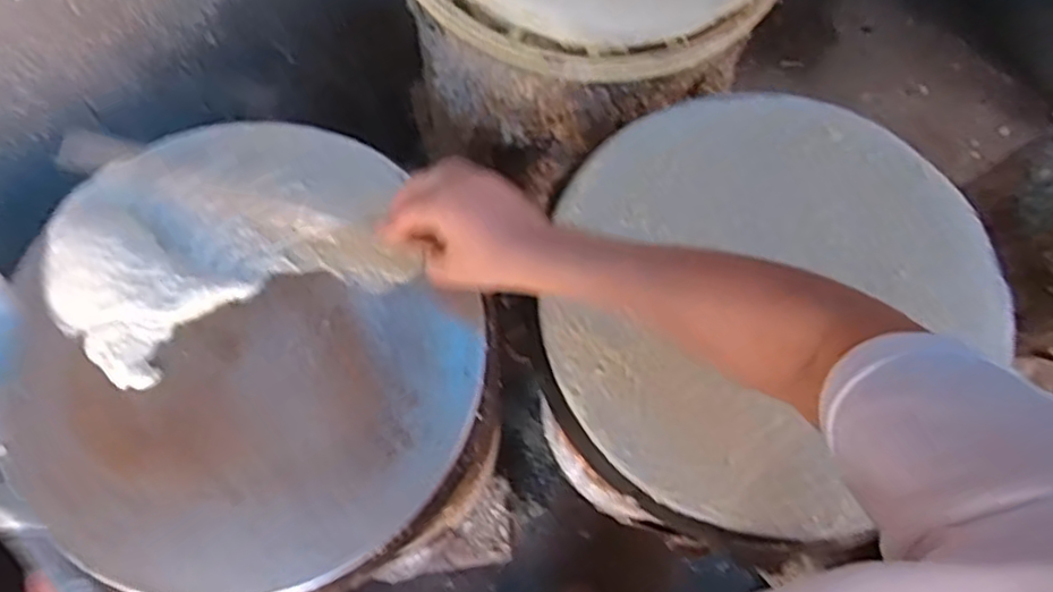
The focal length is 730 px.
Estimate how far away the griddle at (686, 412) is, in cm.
59.1
